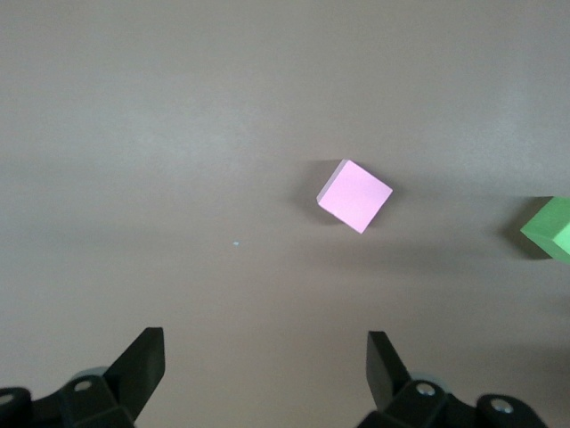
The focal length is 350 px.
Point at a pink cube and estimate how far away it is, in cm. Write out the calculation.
Location: (353, 195)
Opposite edges: (329, 179), (377, 212)
Size in the image = √((377 - 329)² + (212 - 179)²) = 58 px
Real size ≈ 6.4 cm
Distance from the camera = focal length × real size / size in the image = 350 × 6.4 / 58 = 38.6 cm
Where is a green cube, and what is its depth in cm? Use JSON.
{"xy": [547, 229], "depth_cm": 40.0}
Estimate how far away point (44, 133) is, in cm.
45.2
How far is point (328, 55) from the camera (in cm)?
41.9
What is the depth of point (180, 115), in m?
0.439
